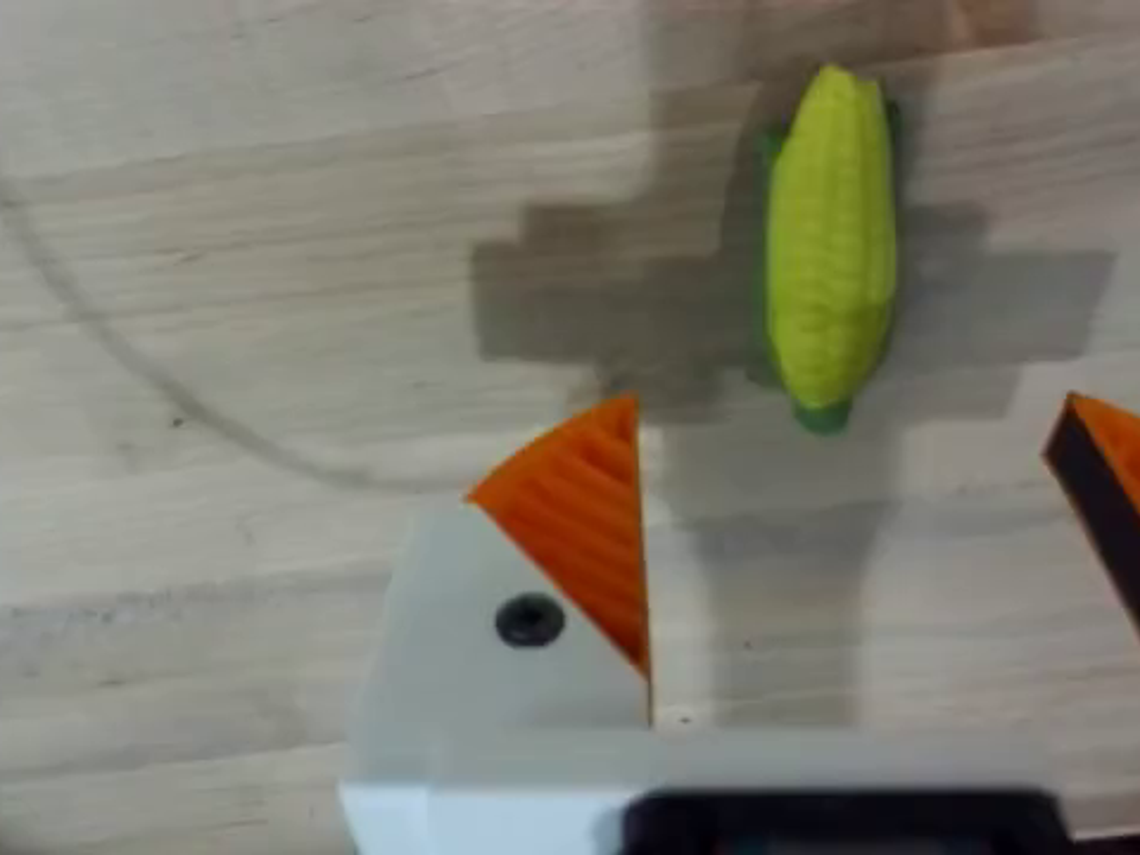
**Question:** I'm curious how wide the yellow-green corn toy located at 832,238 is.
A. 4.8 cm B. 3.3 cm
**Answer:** B

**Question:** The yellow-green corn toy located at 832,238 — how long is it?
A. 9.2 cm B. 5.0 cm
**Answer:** A

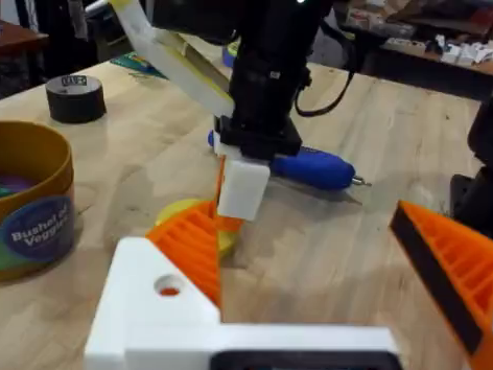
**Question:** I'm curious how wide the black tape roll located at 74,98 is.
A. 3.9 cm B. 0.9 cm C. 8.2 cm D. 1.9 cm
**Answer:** C

